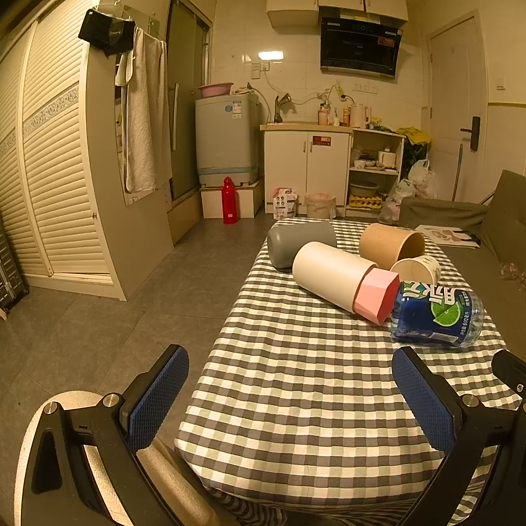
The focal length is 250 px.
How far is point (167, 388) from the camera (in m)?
0.082
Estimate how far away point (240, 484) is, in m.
0.136
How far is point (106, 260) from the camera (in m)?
0.958
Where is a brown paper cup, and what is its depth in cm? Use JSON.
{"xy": [384, 245], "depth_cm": 35.7}
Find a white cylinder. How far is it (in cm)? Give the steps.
Pixel: (331, 272)
Endpoints: (318, 295), (341, 250)
Span in the image = √((341 - 318)² + (295 - 250)²) = 51 px
True span ≈ 6.5 cm
Distance = focal length · true span / span in the image = 250 · 6.5 / 51 = 31.9 cm
